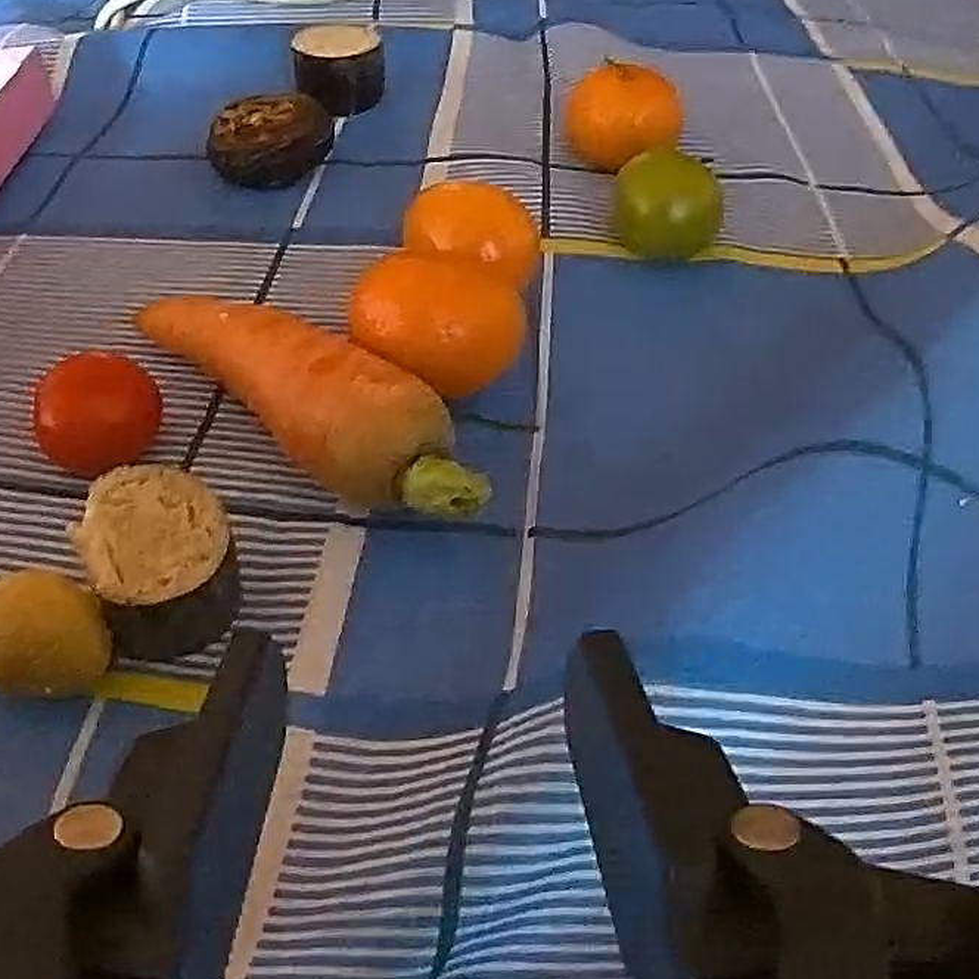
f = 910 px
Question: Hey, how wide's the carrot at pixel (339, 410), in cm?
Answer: 3

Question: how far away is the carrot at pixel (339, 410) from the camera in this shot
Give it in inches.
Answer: 7

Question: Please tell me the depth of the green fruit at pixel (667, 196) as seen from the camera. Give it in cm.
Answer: 25

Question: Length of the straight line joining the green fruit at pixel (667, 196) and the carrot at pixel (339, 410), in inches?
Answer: 5

